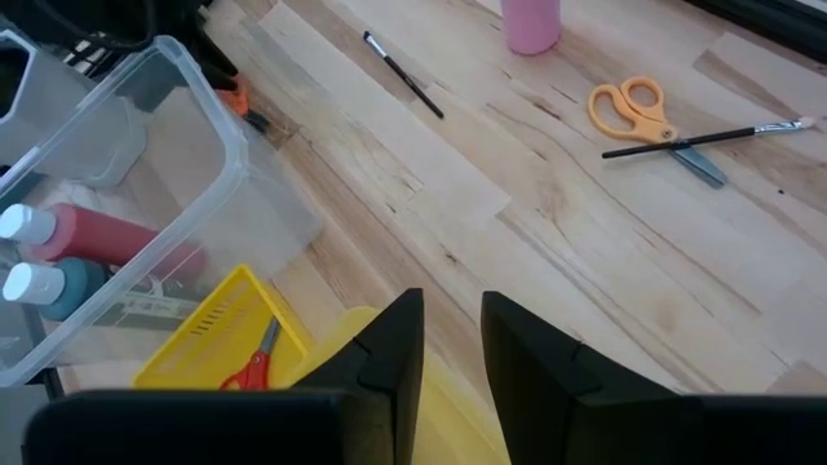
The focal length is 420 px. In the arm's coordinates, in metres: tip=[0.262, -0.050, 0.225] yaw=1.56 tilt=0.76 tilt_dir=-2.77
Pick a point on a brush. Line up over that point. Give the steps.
Brush: pixel (803, 123)
Spot straight below the gripper: (531, 355)
Gap right in the image ≈ 0.208 m
Gap up in the image ≈ 0.159 m
Image right, in the arm's axes = (cos(yaw), sin(yaw)) = (cos(1.56), sin(1.56)) = (0.011, 1.000)
Image up, in the arm's axes = (-sin(yaw), cos(yaw)) = (-1.000, 0.011)
Move = gap right × image right + gap up × image up = 0.208 × (0.011, 1.000) + 0.159 × (-1.000, 0.011) = (-0.157, 0.210) m
New position = tip + move = (0.262, -0.050) + (-0.157, 0.210) = (0.105, 0.160) m
Length of the move = √((-0.157)² + 0.210²) = 0.262 m
Lined up already (within 0.02 m)? 0.262 ≥ 0.02, so no
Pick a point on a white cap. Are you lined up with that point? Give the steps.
White cap: pixel (35, 282)
Spot straight below the gripper: (531, 355)
Gap right in the image ≈ -0.322 m
Gap up in the image ≈ 0.045 m
Image right, in the arm's axes = (cos(yaw), sin(yaw)) = (cos(1.56), sin(1.56)) = (0.011, 1.000)
Image up, in the arm's axes = (-sin(yaw), cos(yaw)) = (-1.000, 0.011)
Move = gap right × image right + gap up × image up = -0.322 × (0.011, 1.000) + 0.045 × (-1.000, 0.011) = (-0.049, -0.322) m
New position = tip + move = (0.262, -0.050) + (-0.049, -0.322) = (0.213, -0.372) m
Length of the move = √((-0.049)² + (-0.322)²) = 0.326 m
Lined up (within 0.02 m)? 0.326 ≥ 0.02, so no
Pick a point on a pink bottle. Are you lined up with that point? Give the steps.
Pink bottle: pixel (533, 25)
Spot straight below the gripper: (531, 355)
Gap right in the image ≈ 0.029 m
Gap up in the image ≈ 0.273 m
Image right, in the arm's axes = (cos(yaw), sin(yaw)) = (cos(1.56), sin(1.56)) = (0.011, 1.000)
Image up, in the arm's axes = (-sin(yaw), cos(yaw)) = (-1.000, 0.011)
Move = gap right × image right + gap up × image up = 0.029 × (0.011, 1.000) + 0.273 × (-1.000, 0.011) = (-0.273, 0.032) m
New position = tip + move = (0.262, -0.050) + (-0.273, 0.032) = (-0.011, -0.018) m
Length of the move = √((-0.273)² + 0.032²) = 0.275 m
Lined up (within 0.02 m)? 0.275 ≥ 0.02, so no
